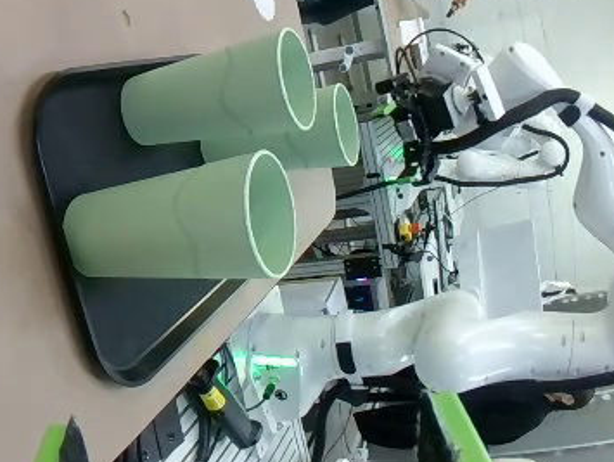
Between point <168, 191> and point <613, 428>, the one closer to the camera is point <168, 191>.
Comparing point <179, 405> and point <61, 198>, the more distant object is point <179, 405>.
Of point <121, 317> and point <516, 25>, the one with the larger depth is point <516, 25>.
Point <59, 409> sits 420 mm from the camera.
